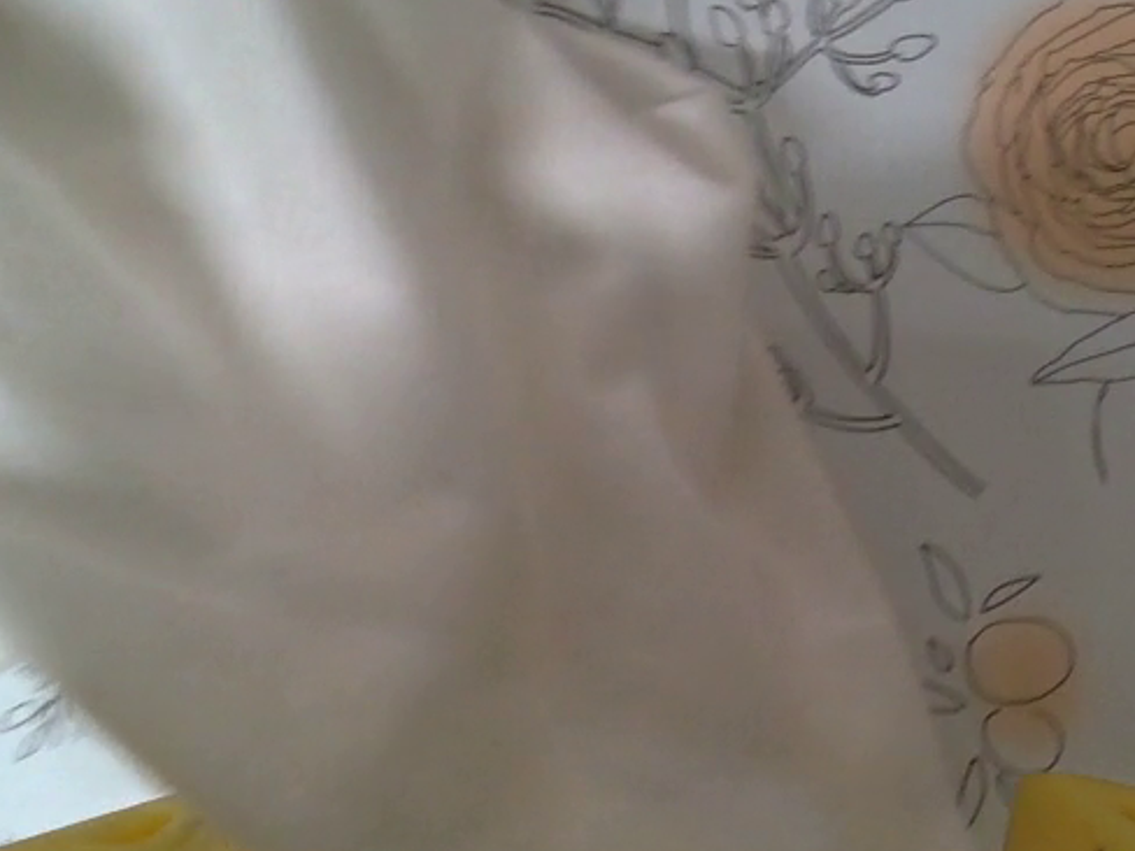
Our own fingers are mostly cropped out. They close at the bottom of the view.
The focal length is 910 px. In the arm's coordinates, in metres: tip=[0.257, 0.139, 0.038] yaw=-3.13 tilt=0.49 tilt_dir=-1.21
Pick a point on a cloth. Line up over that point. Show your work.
Cloth: pixel (461, 570)
Where the gripper would land: (664, 773)
Error right in the image ≈ -0.024 m
Error up in the image ≈ 0.025 m
Image right, in the arm's axes = (cos(yaw), sin(yaw)) = (cos(-3.13), sin(-3.13)) = (-1.000, -0.012)
Image up, in the arm's axes = (-sin(yaw), cos(yaw)) = (0.012, -1.000)
Move = error right × image right + error up × image up = -0.024 × (-1.000, -0.012) + 0.025 × (0.012, -1.000) = (0.024, -0.025) m
Target = tip + move = (0.257, 0.139) + (0.024, -0.025) = (0.281, 0.114) m
Distance to move = √(0.024² + (-0.025)²) = 0.035 m
Lined up before moving (within 0.02 m)? 0.035 ≥ 0.02, so no
